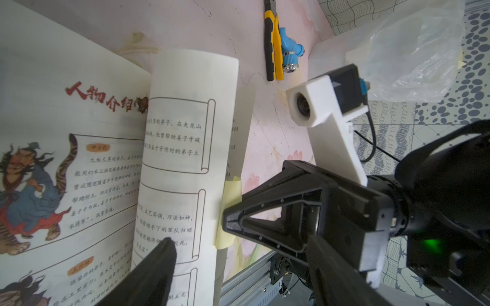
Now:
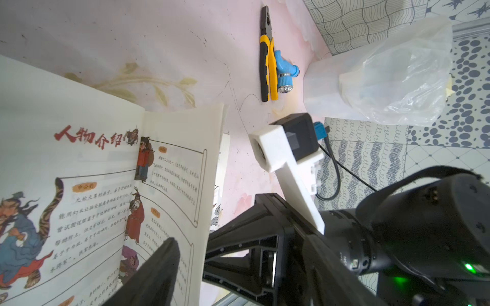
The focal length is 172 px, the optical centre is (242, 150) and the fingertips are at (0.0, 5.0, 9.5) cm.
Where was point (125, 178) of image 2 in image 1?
[137, 147]
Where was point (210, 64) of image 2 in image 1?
[215, 39]
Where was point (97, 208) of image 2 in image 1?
[112, 172]
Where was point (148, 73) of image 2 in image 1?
[155, 44]
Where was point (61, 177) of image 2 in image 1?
[74, 133]
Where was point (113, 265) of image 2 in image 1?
[130, 234]
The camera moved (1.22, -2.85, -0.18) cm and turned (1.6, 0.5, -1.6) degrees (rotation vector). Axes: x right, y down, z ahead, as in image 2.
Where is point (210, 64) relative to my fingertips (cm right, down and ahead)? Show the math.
In image 1: (215, 39)
Lens distortion: small
Corrected for the turn = (215, 39) rotated by (-1.6, -0.5, 1.6) degrees = (217, 45)
Disparity in y = 45 - 64 = -19 px
Pixels from centre = 45 - 150 = -105 px
Depth = (focal length × move down - pixels from centre × move ahead) / disparity = (172 × (-2.85) - (-105) × (-0.18)) / (-19) = (-490.2 - 18.9) / (-19) = -509.1 / (-19) = 26.8 cm
Right of the camera ≈ -5.1 cm
Down from the camera ≈ -12.5 cm
From the fingertips = (right, down, depth) - fingertips = (-5.1, -12.5, 26.8) - (0.0, 5.0, 9.5) = (-5.1, -17.5, 17.3) cm
Between the fingers? no
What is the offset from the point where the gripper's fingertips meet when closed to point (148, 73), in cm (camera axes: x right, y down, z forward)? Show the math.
In image 1: (155, 44)
Lens distortion: small
Corrected for the turn = (155, 44) rotated by (-1.6, -0.5, 1.6) degrees = (157, 48)
Disparity in y = 48 - 73 = -25 px
Pixels from centre = 48 - 150 = -102 px
Depth = (focal length × move down - pixels from centre × move ahead) / disparity = (172 × (-2.85) - (-102) × (-0.18)) / (-25) = (-490.2 - 18.36) / (-25) = -508.56 / (-25) = 20.3 cm
Right of the camera ≈ -11.2 cm
Down from the camera ≈ -8.6 cm
From the fingertips = (right, down, depth) - fingertips = (-11.2, -8.6, 20.3) - (0.0, 5.0, 9.5) = (-11.2, -13.6, 10.8) cm
Between the fingers? no
